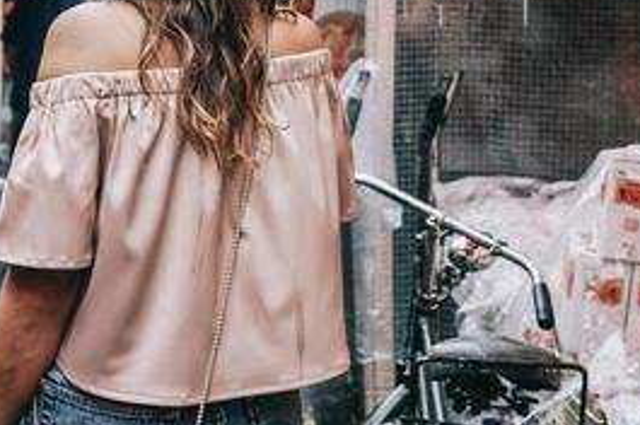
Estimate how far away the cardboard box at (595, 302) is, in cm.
425.2
